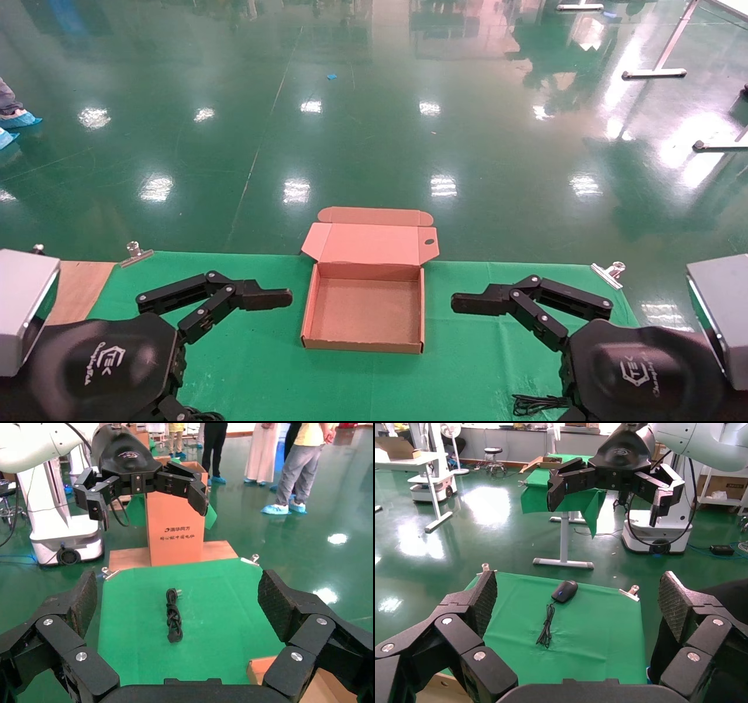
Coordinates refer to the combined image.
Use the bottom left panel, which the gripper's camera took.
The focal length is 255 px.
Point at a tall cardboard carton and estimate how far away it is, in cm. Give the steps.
Pixel: (175, 522)
Endpoints: (148, 529), (204, 527)
Size in the image = sqrt((204 - 148)**2 + (529 - 527)**2) = 56 px
True size ~ 40.2 cm
Distance from the camera = focal length * true size / size in the image = 255 * 40.2 / 56 = 183.1 cm
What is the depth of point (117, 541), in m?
2.57
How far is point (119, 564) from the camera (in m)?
2.22
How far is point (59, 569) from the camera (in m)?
2.28
